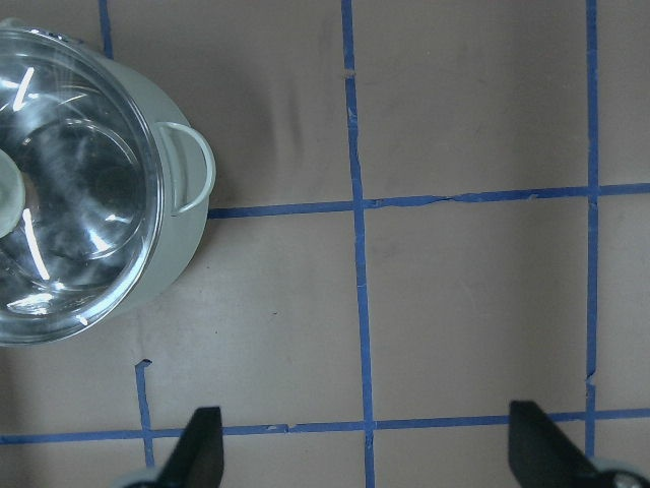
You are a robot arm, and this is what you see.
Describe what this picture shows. A pale pot with a clear lid sits at the left on a beige-grey surface marked with a grid of blue tape, with dark gripper fingers at the bottom edge.
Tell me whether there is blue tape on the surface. Yes, there is.
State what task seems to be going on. The gripper may be about to handle the lidded pot, but the task isn't clear from this picture.
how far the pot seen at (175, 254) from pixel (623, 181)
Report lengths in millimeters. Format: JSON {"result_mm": 436}
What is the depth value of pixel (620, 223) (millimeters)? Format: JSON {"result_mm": 471}
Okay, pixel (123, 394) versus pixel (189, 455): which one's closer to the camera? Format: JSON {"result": "pixel (189, 455)"}
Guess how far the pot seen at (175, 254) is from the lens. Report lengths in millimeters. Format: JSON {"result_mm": 407}
